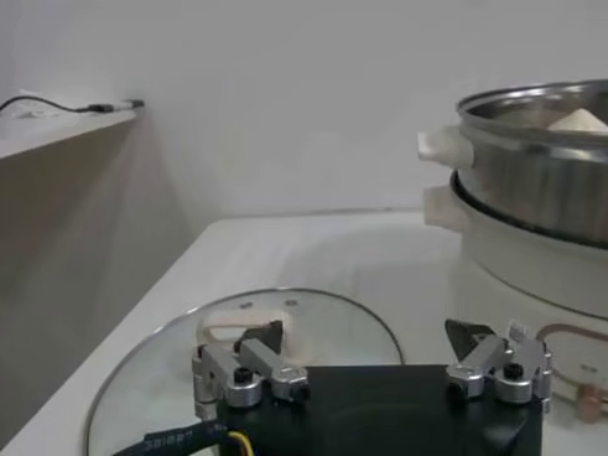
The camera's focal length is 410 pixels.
Need depth of the surface at [528, 241] from the camera.
a. 44.9 cm b. 28.2 cm
b
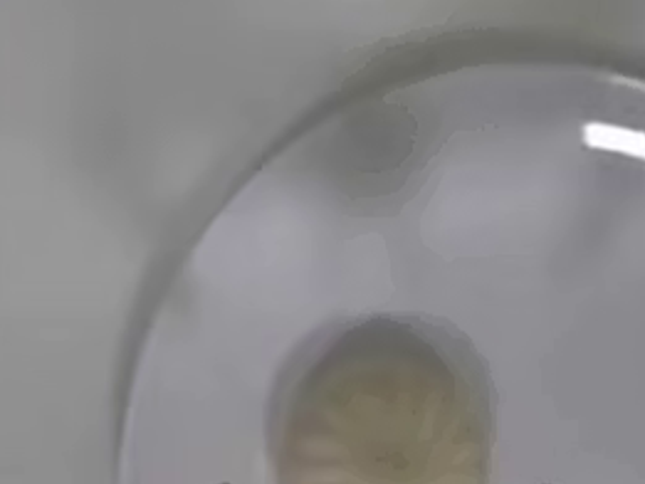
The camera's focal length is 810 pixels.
Need depth of the pleated baozi at pixel [379, 435] from the camera.
a. 204.9 cm b. 31.4 cm c. 109.7 cm d. 58.7 cm
b
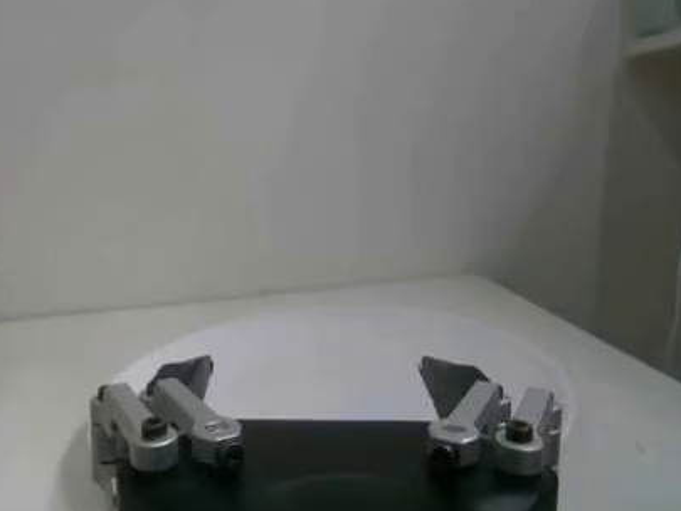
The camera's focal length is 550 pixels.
Need depth of the surface at [466, 189] from the camera.
a. 25.4 cm b. 43.5 cm c. 74.5 cm
c
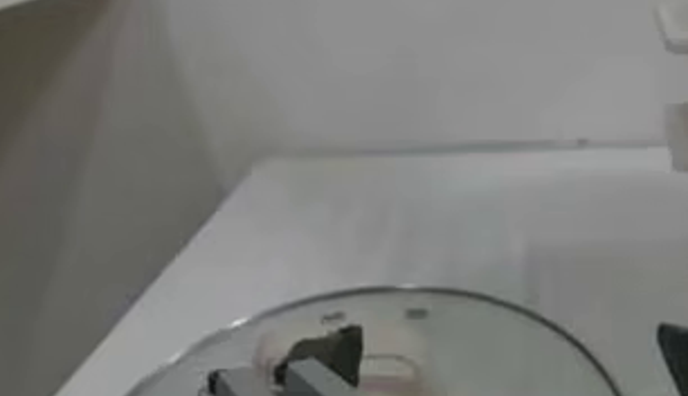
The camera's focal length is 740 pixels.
Need depth of the surface at [30, 264] from the camera.
a. 410.8 cm b. 89.7 cm c. 247.4 cm d. 148.9 cm
b
